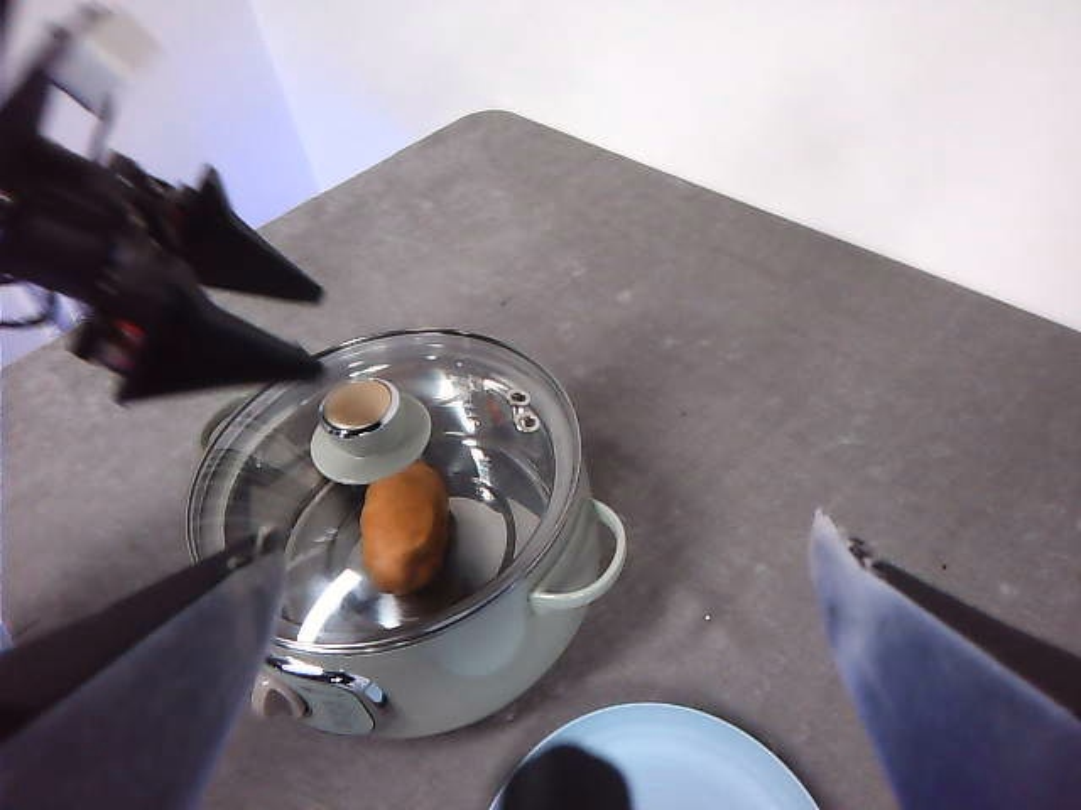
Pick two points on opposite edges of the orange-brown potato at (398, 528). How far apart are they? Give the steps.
True span ≈ 5.5 cm
Endpoints: (360, 528), (446, 528)
Span in pixels = 446 - 360 = 86 px
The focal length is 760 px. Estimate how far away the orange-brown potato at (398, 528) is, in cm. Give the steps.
Distance from the camera = focal length × true span / span in pixels = 760 × 5.5 / 86 = 48.6 cm
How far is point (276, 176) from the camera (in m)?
1.601
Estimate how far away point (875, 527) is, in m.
0.557
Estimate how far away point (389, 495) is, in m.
0.488
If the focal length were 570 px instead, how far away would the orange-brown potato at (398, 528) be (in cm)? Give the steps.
Distance from the camera = focal length × true span / span in pixels = 570 × 5.5 / 86 = 36.5 cm
